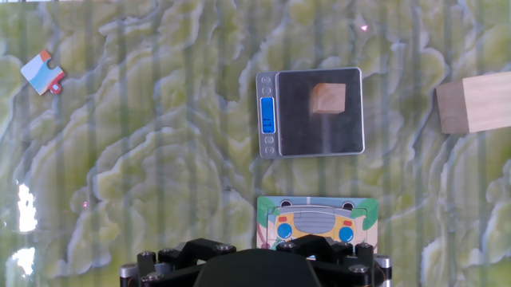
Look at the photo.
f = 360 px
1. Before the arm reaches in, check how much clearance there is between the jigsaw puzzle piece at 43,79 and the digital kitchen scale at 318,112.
0.233 m.
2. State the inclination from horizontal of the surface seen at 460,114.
89 degrees.
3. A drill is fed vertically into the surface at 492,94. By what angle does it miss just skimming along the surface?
89 degrees.
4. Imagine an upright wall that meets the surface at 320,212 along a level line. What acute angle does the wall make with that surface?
87 degrees.
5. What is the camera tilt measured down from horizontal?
90 degrees.
